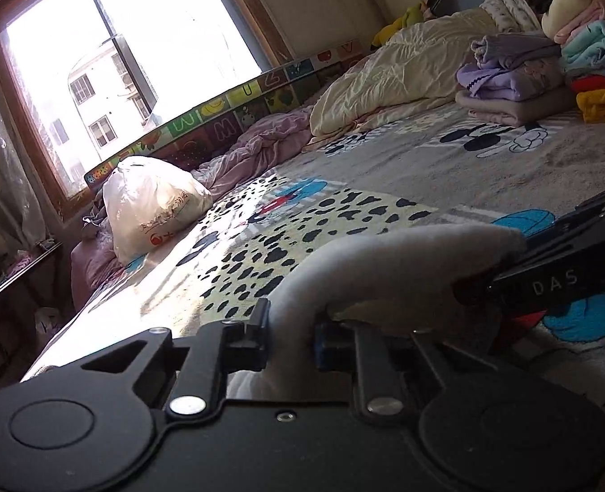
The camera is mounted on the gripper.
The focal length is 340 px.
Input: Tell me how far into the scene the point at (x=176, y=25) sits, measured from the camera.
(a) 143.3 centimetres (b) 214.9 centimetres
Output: (a) 143.3 centimetres
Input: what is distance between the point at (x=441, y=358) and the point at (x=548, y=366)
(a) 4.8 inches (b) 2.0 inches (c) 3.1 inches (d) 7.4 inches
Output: (a) 4.8 inches
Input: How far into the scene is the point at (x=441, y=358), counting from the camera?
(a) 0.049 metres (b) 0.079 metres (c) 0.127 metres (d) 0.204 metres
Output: (b) 0.079 metres
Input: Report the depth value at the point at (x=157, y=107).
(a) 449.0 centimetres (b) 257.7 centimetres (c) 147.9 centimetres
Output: (c) 147.9 centimetres
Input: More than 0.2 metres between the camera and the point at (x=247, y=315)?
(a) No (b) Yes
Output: (b) Yes
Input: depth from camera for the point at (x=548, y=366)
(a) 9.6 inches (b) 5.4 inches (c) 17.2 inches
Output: (b) 5.4 inches
